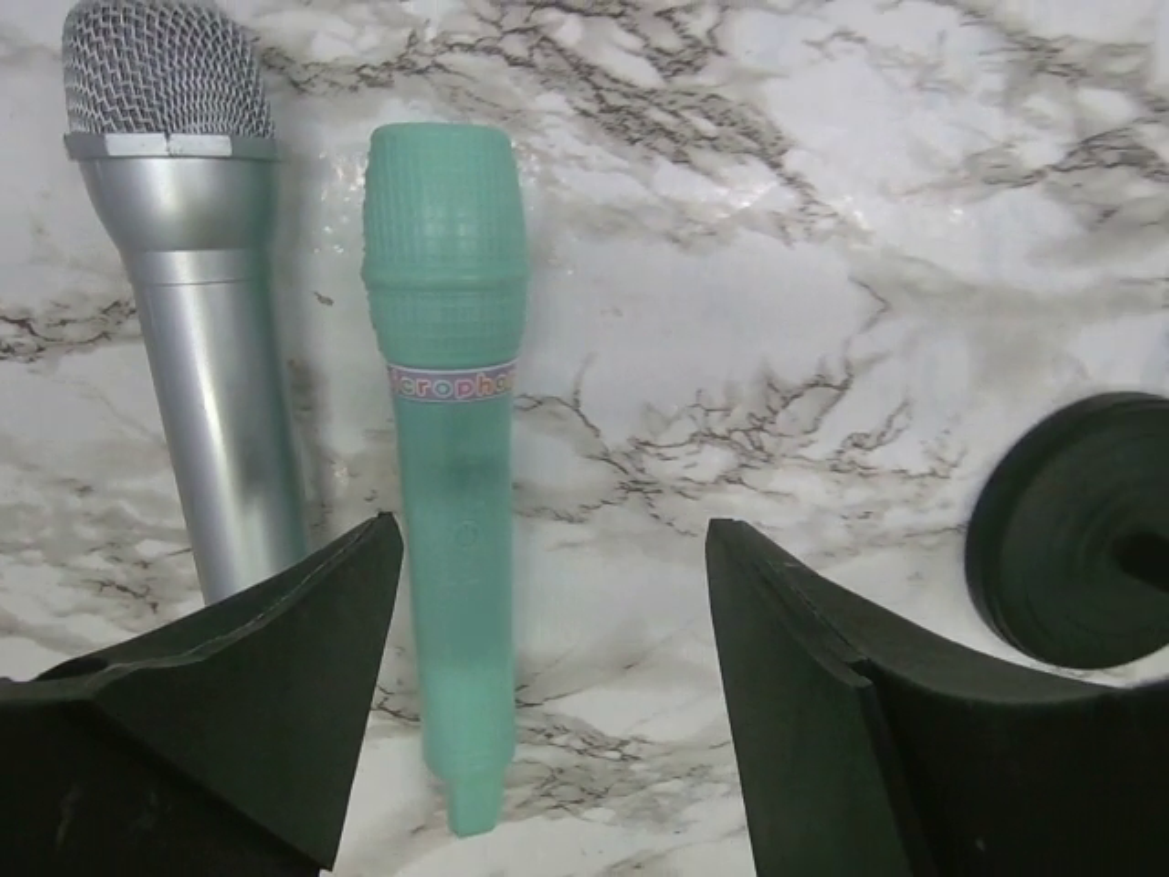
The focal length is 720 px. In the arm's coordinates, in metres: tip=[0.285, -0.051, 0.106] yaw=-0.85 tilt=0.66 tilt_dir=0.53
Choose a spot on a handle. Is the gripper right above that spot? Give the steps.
Handle: pixel (452, 446)
Spot straight below the gripper: (529, 440)
Gap right in the picture ≈ -0.023 m
Gap up in the picture ≈ 0.007 m
Picture right, in the arm's axes = (cos(yaw), sin(yaw)) = (cos(-0.85), sin(-0.85)) = (0.660, -0.751)
Picture up, in the arm's axes = (-sin(yaw), cos(yaw)) = (0.751, 0.660)
Move = gap right · picture right + gap up · picture up = -0.023 · (0.660, -0.751) + 0.007 · (0.751, 0.660) = (-0.010, 0.022) m
Goal = tip + move = (0.285, -0.051) + (-0.010, 0.022) = (0.275, -0.029) m
Length of the move = √((-0.010)² + 0.022²) = 0.024 m
Lined up (within 0.02 m)? 0.024 ≥ 0.02, so no
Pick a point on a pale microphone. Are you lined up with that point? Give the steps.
Pale microphone: pixel (172, 145)
Spot straight below the gripper: (529, 440)
Gap right in the picture ≈ -0.082 m
Gap up in the picture ≈ 0.083 m
Picture right, in the arm's axes = (cos(yaw), sin(yaw)) = (cos(-0.85), sin(-0.85)) = (0.660, -0.751)
Picture up, in the arm's axes = (-sin(yaw), cos(yaw)) = (0.751, 0.660)
Move = gap right · picture right + gap up · picture up = -0.082 · (0.660, -0.751) + 0.083 · (0.751, 0.660) = (0.008, 0.116) m
Goal = tip + move = (0.285, -0.051) + (0.008, 0.116) = (0.293, 0.065) m
Length of the move = √(0.008² + 0.116²) = 0.116 m
Lined up (within 0.02 m)? 0.116 ≥ 0.02, so no
